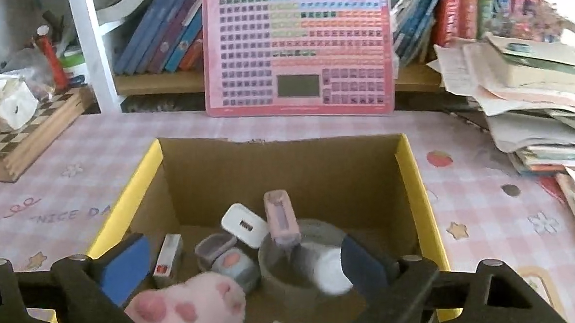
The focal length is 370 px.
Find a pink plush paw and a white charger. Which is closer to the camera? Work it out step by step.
Pink plush paw: pixel (188, 308), depth ≈ 23.9 cm
White charger: pixel (243, 223), depth ≈ 33.3 cm
Comparison: 23.9 < 33.3
Closer: pink plush paw
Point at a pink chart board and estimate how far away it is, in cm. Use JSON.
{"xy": [297, 51], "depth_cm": 58.2}
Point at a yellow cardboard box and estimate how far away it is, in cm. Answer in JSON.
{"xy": [414, 177], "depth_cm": 26.5}
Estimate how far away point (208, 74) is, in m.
0.617
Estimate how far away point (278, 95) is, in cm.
60.0
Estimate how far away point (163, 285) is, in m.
0.331
